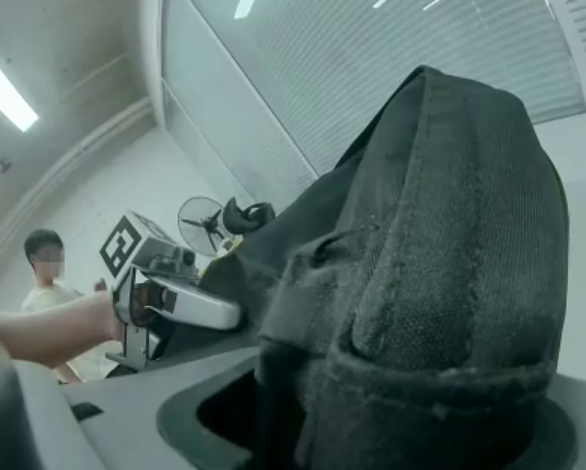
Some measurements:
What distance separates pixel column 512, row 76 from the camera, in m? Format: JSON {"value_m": 0.296}
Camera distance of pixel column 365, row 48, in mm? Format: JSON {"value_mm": 551}
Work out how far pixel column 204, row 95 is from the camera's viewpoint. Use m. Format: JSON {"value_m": 1.541}
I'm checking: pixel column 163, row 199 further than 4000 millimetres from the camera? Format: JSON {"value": false}
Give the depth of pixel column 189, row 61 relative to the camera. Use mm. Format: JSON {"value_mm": 1374}
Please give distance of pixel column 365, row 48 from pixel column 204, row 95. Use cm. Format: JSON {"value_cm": 138.5}
